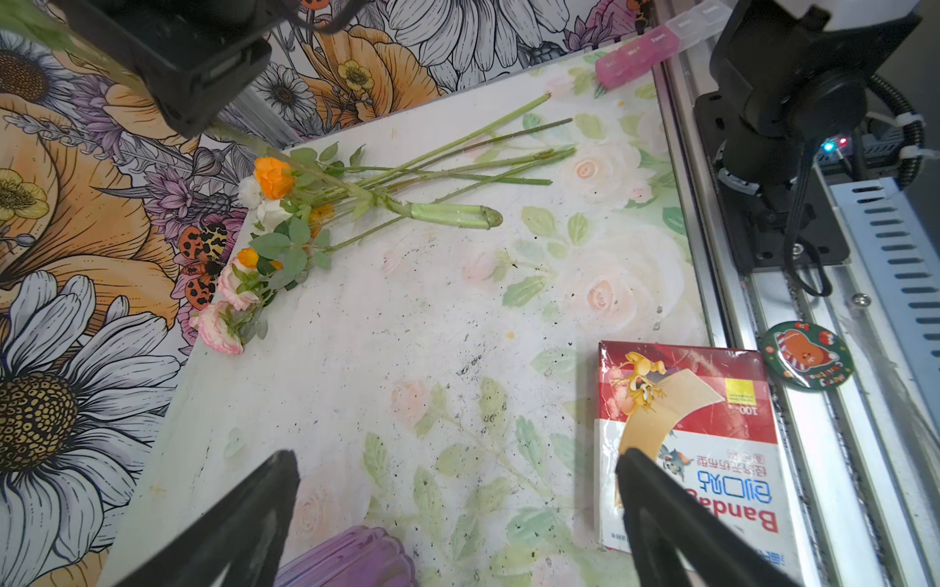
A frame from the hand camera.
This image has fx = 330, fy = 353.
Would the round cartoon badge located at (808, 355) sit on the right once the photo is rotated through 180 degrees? No.
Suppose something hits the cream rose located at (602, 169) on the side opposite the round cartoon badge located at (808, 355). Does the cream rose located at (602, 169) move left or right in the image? Right.
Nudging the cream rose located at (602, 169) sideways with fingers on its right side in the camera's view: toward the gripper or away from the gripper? Toward the gripper.
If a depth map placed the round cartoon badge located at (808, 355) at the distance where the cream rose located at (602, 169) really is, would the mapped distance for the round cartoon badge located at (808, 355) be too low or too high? Too high.
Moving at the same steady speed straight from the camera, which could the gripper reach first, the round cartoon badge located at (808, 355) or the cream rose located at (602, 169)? The round cartoon badge.
